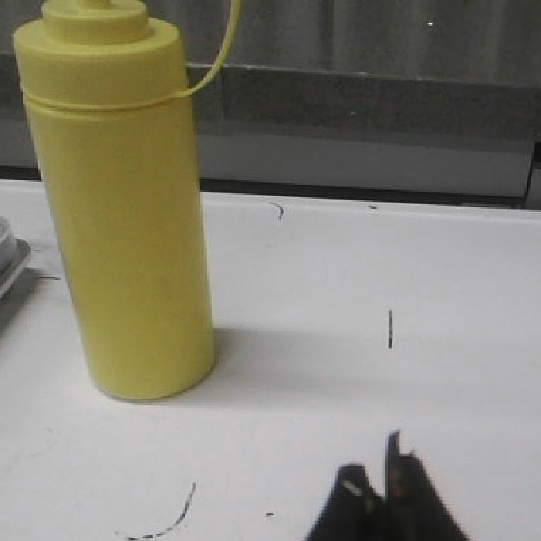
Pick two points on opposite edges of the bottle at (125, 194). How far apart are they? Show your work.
True span ~ 5.8 cm
Edges: (51, 208), (198, 182)
Span in the image = sqrt((198 - 51)**2 + (208 - 182)**2) = 149 px
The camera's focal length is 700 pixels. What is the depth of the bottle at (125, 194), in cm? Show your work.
Depth = focal length * true span / span in the image = 700 * 5.8 / 149 = 27.2 cm
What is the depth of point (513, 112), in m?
0.48
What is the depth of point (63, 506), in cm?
28.6
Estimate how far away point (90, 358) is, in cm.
33.3
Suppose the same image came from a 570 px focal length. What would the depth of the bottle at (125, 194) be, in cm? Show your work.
Depth = focal length * true span / span in the image = 570 * 5.8 / 149 = 22.2 cm
